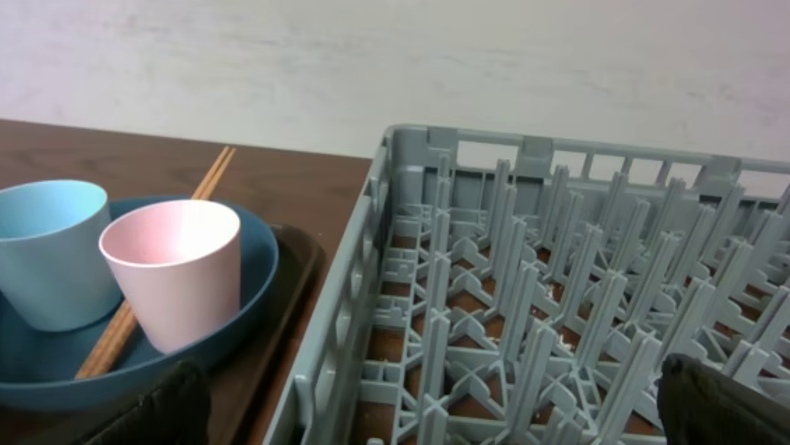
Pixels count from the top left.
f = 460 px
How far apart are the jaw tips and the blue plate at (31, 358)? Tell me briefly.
It's 0.317 meters.
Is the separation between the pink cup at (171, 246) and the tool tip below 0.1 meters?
No.
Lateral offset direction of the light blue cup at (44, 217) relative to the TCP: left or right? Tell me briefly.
For the light blue cup at (44, 217), it's left.
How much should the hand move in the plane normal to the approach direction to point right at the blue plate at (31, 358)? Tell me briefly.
It's 0.250 meters left and 0.122 meters down.
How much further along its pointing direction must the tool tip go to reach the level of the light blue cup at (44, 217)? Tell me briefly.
The light blue cup at (44, 217) is 0.212 meters ahead.
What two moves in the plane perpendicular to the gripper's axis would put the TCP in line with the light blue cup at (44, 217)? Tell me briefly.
You'd move 0.264 meters left and 0.050 meters down.
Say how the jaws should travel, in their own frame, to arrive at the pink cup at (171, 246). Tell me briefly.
Go 0.172 meters left, 0.066 meters down and 0.200 meters forward.
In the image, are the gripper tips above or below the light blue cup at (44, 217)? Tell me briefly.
In the image, the gripper tips are below the light blue cup at (44, 217).
